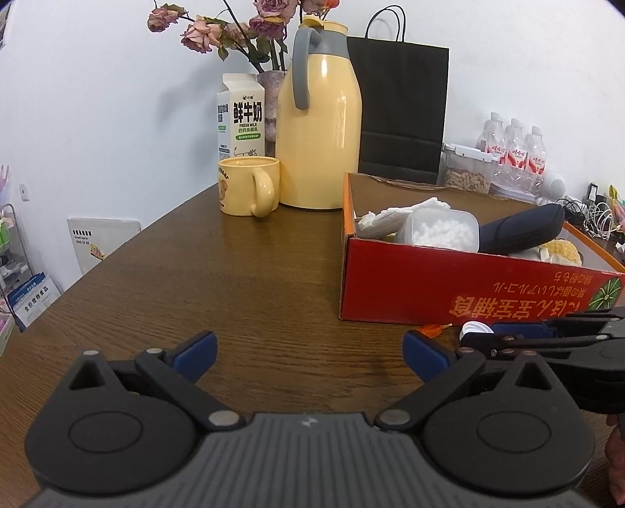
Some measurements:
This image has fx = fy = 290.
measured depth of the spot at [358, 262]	0.195 m.
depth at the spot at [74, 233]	0.873 m.
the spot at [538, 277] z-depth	0.181 m.
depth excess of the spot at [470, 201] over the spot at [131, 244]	0.052 m.
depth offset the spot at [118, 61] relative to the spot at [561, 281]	0.391 m.
